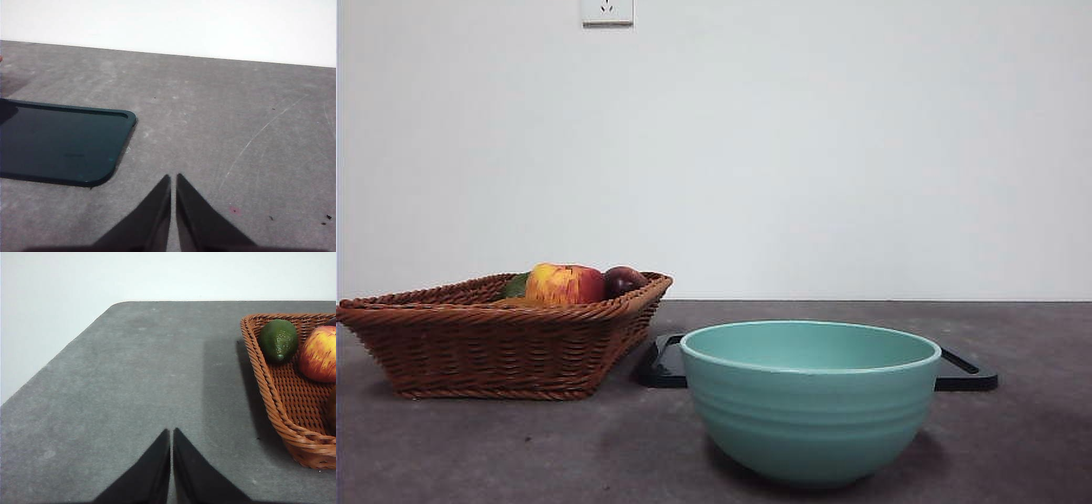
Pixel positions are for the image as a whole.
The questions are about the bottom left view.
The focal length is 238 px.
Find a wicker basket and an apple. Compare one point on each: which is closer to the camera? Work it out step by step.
Wicker basket: at (273, 394), depth ≈ 23.4 cm
Apple: at (320, 353), depth ≈ 29.5 cm
Compare the depths: 23.4 < 29.5
Closer: wicker basket
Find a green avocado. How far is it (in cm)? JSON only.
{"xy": [278, 339], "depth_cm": 34.4}
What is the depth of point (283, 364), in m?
0.358
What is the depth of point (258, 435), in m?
0.267
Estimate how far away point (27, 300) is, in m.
0.749
